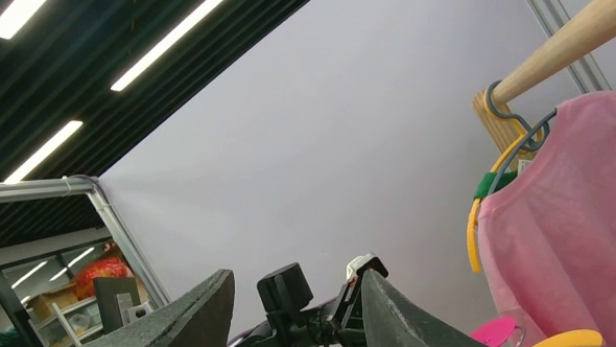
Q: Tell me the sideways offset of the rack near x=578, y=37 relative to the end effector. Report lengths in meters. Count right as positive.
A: +0.190
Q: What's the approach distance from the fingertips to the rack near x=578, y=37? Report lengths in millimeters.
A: 200
